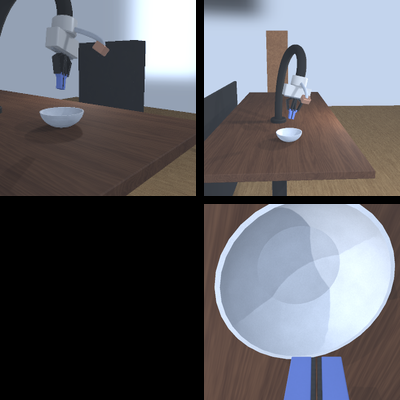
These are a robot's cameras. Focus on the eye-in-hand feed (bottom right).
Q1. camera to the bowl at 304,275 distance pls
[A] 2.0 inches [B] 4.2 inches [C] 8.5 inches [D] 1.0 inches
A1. C

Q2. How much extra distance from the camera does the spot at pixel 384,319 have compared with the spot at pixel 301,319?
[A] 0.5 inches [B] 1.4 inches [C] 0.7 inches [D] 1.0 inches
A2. B

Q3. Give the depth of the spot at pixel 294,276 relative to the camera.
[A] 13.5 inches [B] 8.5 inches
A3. B

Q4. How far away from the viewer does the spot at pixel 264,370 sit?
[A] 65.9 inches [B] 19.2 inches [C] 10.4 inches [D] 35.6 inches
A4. C

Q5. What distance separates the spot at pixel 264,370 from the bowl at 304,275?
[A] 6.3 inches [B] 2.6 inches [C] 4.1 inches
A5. C

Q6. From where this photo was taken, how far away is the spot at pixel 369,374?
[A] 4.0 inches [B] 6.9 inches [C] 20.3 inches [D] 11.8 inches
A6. D

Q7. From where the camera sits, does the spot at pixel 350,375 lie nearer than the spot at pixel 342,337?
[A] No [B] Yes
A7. A

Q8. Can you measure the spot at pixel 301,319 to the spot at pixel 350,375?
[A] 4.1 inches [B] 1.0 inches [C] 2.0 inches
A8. A

